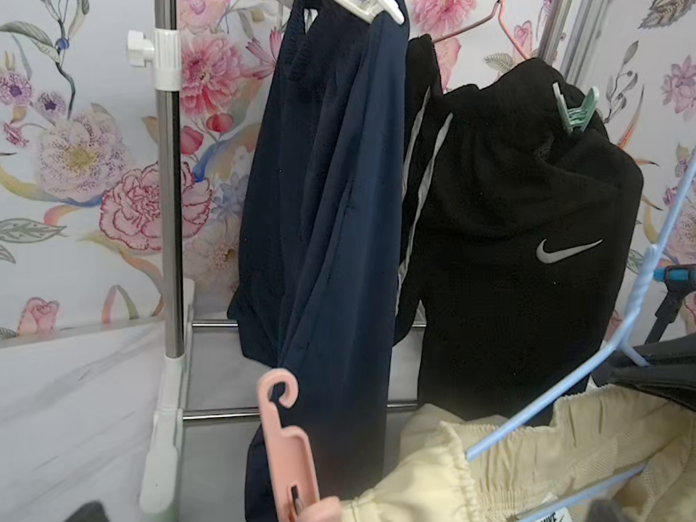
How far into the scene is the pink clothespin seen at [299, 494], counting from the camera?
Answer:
~18.4 centimetres
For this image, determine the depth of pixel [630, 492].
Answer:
~31.1 centimetres
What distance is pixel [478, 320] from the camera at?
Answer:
~55.4 centimetres
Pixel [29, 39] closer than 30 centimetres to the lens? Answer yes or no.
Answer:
no
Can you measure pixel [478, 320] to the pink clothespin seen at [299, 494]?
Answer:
~40.6 centimetres
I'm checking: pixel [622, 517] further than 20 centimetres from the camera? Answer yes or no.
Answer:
no
